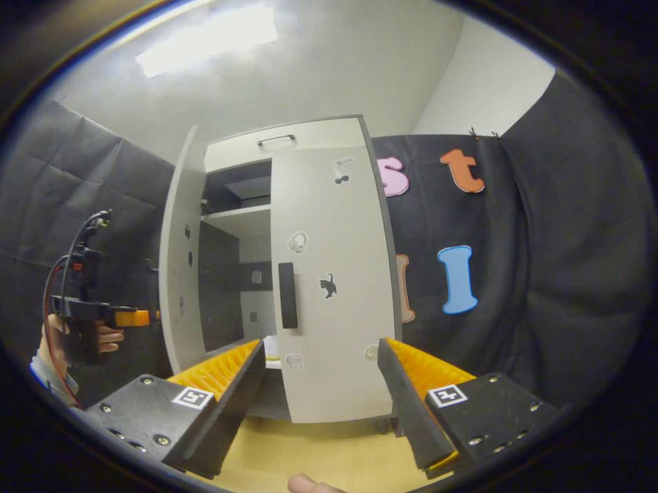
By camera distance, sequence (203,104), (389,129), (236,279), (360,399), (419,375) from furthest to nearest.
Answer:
(389,129)
(203,104)
(236,279)
(360,399)
(419,375)

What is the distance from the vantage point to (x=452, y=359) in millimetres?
743

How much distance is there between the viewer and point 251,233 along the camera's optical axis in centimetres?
75.2

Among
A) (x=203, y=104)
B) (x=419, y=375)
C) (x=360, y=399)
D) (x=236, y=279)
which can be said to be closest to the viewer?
(x=419, y=375)

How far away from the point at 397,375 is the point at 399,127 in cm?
270.7

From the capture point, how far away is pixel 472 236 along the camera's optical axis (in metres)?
0.82

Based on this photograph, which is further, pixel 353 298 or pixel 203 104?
pixel 203 104

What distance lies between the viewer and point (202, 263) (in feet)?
1.81

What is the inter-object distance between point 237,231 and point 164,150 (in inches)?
86.16

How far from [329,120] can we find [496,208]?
86.5 centimetres

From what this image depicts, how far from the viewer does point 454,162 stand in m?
0.90

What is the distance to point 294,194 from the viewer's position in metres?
0.50

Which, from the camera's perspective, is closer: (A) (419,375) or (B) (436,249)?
(A) (419,375)

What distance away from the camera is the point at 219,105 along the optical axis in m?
1.45

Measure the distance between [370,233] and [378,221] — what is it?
0.04 meters

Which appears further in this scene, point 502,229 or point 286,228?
point 502,229

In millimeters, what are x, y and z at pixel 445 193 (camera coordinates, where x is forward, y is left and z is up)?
(886, -539, 280)

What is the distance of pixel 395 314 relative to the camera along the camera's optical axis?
42.9cm

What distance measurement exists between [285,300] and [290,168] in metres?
0.37

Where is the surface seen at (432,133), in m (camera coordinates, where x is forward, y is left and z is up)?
(1.728, -1.029, 1.275)

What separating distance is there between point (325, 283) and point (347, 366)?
8.35 inches

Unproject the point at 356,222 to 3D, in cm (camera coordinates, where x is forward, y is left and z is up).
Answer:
(48.2, -6.1, 6.0)

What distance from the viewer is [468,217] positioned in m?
0.84
